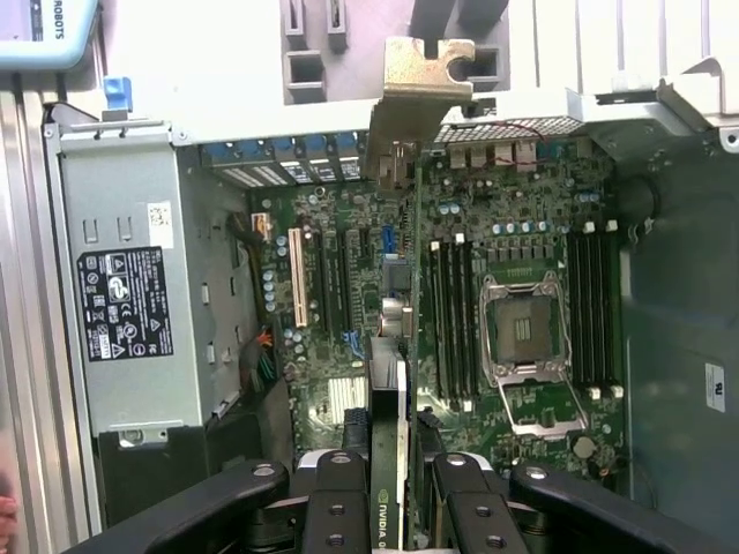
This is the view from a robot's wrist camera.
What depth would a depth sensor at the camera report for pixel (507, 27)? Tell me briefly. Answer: Roughly 412 mm from the viewpoint.
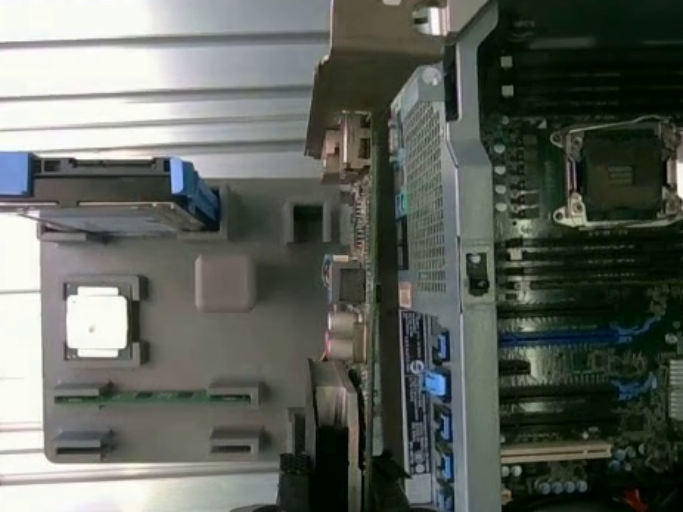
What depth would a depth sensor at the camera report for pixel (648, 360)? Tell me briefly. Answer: Roughly 432 mm from the viewpoint.
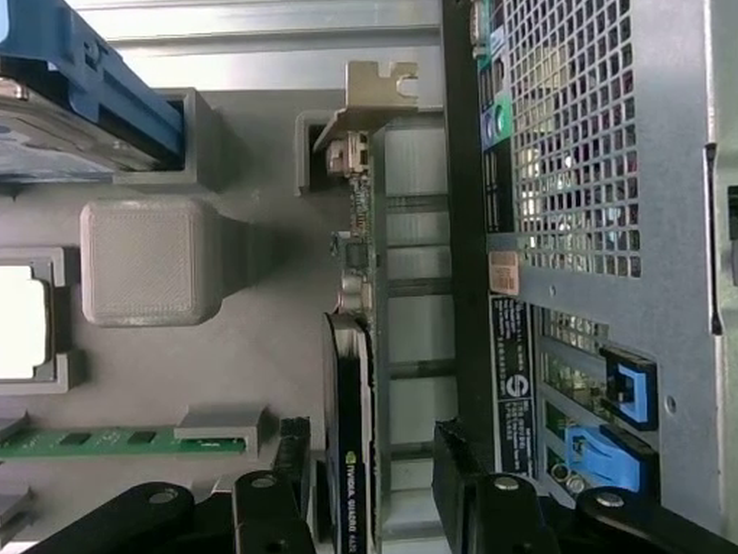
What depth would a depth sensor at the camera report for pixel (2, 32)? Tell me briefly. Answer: Roughly 100 mm from the viewpoint.
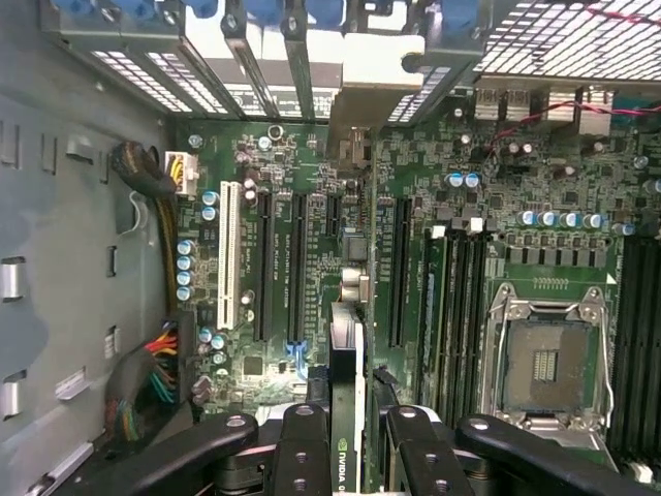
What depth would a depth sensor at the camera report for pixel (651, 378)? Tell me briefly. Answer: Roughly 250 mm from the viewpoint.
